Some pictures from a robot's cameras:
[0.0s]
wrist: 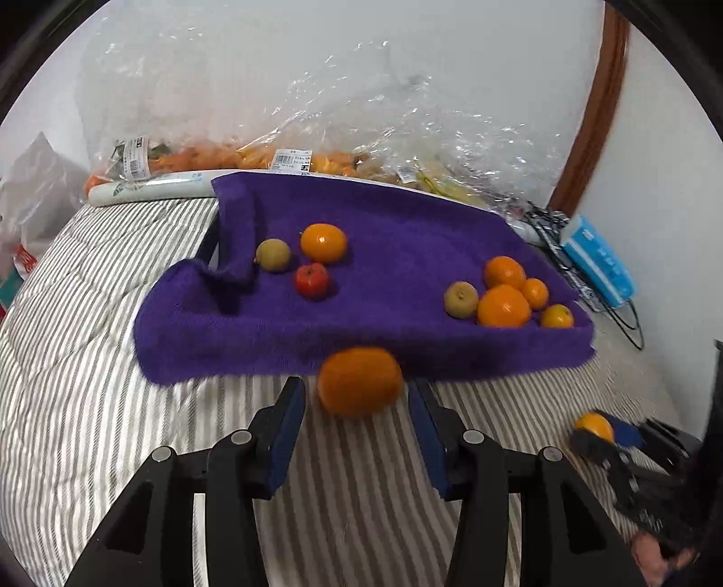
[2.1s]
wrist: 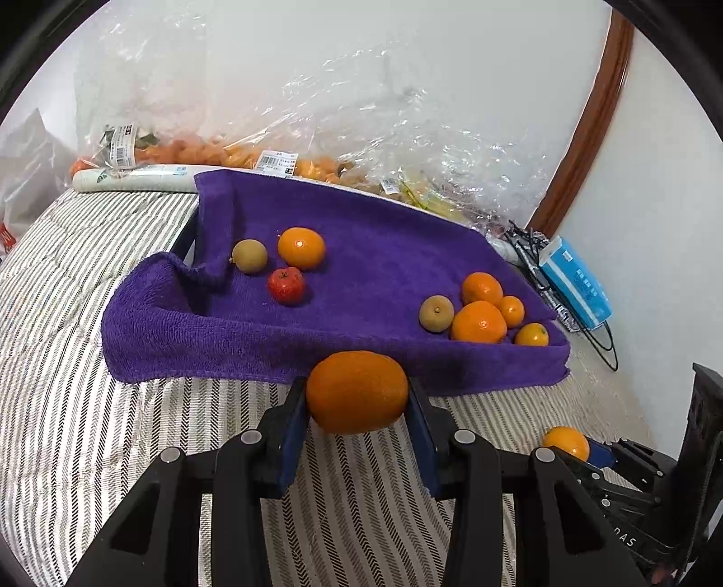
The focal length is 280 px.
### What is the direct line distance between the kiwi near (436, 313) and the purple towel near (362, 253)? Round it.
It comes to 10 centimeters.

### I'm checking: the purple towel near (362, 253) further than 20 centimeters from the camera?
yes

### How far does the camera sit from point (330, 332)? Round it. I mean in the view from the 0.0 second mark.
13 centimeters, roughly.

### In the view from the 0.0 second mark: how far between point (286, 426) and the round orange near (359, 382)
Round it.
I get 4 centimeters.

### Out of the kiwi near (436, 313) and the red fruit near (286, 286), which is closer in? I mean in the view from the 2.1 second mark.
I'd say the red fruit.

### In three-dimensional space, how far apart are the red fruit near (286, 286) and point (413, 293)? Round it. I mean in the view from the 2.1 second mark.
About 12 centimeters apart.

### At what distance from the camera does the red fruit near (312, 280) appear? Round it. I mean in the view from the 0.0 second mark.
The camera is 18 centimeters from the red fruit near (312, 280).

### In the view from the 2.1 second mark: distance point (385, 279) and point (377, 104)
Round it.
Approximately 30 centimeters.

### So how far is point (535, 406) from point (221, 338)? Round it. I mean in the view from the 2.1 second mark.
roughly 24 centimeters

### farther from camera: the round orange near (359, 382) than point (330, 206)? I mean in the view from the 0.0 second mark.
no

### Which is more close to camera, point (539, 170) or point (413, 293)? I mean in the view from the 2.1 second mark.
Point (413, 293) is in front.

